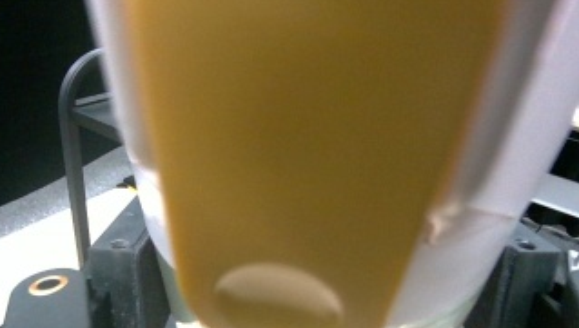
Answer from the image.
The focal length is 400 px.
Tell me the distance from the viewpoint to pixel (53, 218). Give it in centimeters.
Close to 59.2cm.
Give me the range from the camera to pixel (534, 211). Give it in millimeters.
Its depth is about 2266mm.
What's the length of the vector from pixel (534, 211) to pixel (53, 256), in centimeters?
The distance is about 243.5cm.
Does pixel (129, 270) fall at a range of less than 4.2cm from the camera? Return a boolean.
false
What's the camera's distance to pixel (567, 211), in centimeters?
I'd estimate 202.7cm.
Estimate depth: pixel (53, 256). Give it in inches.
I'd estimate 20.6in.
